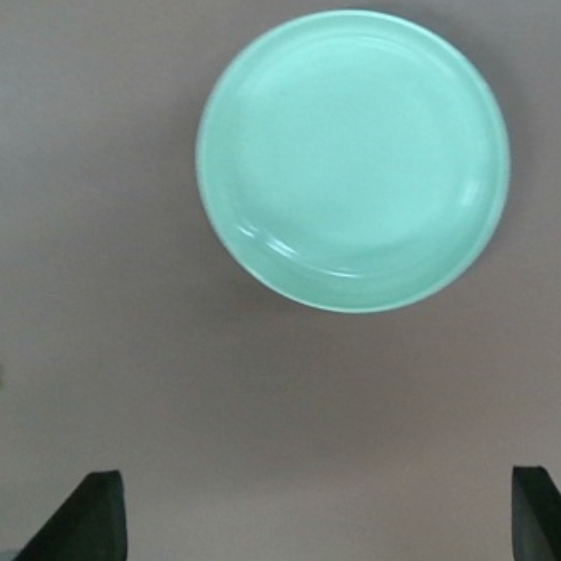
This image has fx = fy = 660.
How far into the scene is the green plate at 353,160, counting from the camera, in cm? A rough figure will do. 44 centimetres or so.
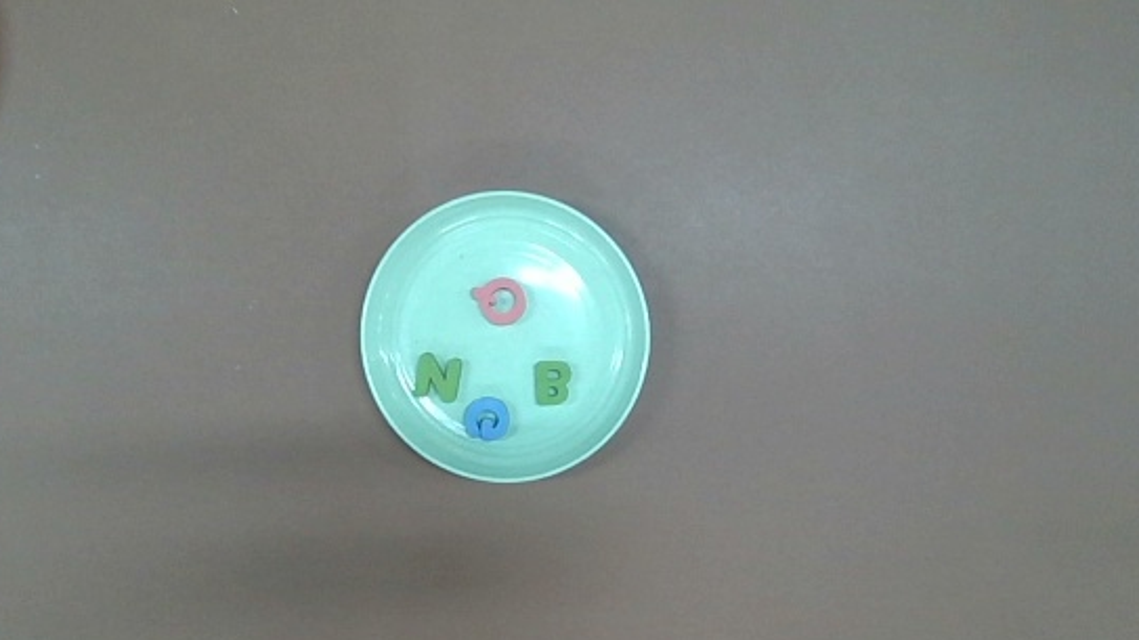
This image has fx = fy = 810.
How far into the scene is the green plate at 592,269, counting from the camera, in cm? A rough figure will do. 56 centimetres or so.
